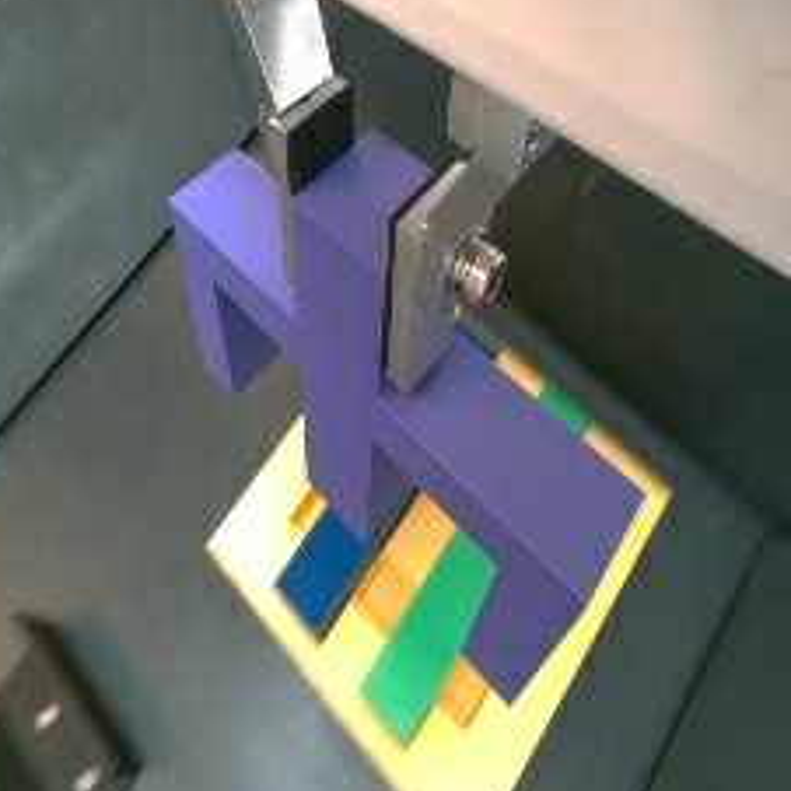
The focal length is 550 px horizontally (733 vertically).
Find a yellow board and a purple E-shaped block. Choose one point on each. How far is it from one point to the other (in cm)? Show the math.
Yellow board: at (467, 761), depth ~ 33.7 cm
Purple E-shaped block: at (554, 516), depth ~ 13.4 cm
Gap across the image ~ 14.5 cm
Depth gap = 33.7 - 13.4 = 20.3 cm
Total distance = sqrt(gap across the image**2 + depth gap**2) = sqrt(14.5**2 + 20.3**2) = 24.9 cm
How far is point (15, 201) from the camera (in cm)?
48.6
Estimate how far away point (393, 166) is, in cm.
14.0
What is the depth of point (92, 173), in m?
0.511
